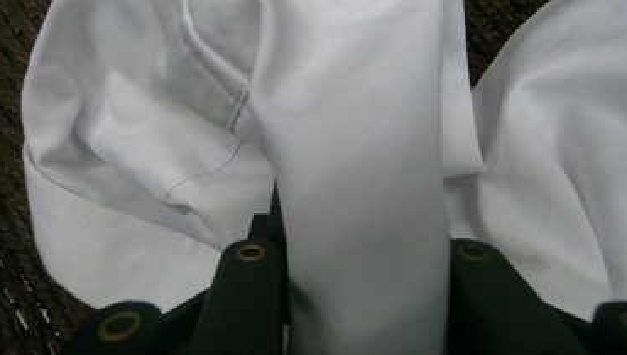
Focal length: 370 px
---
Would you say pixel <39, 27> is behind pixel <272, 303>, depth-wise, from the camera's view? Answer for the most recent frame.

yes

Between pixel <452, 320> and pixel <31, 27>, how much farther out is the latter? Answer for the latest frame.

8.4 centimetres

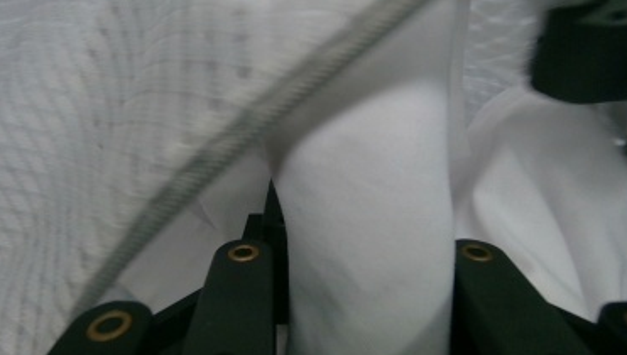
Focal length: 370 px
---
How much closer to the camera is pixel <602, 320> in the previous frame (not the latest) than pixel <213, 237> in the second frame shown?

9.0 centimetres

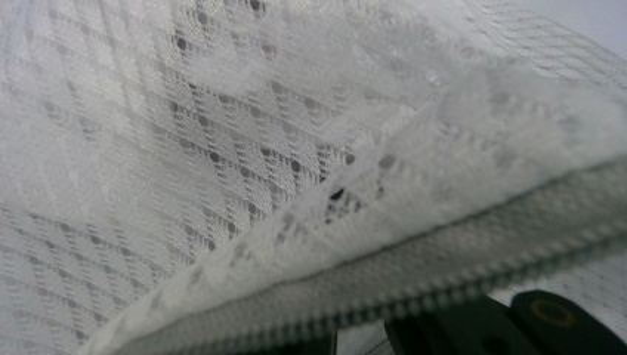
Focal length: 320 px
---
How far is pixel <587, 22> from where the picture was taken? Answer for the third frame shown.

21.8 centimetres

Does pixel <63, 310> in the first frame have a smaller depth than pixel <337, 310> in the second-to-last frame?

no

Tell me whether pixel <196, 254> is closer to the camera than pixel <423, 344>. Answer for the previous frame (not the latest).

no

